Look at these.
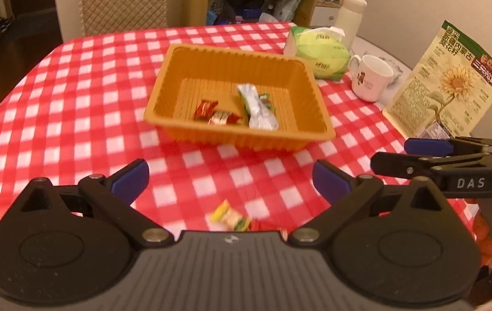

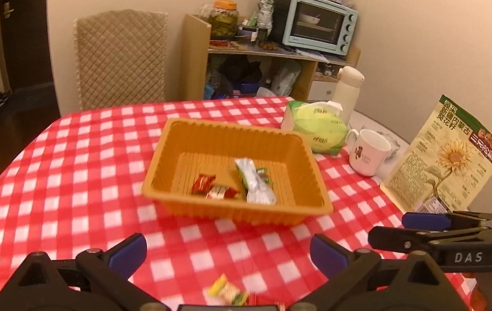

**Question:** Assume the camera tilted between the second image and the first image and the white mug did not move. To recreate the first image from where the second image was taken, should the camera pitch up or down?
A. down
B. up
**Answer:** A

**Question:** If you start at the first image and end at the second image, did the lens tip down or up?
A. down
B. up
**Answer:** B

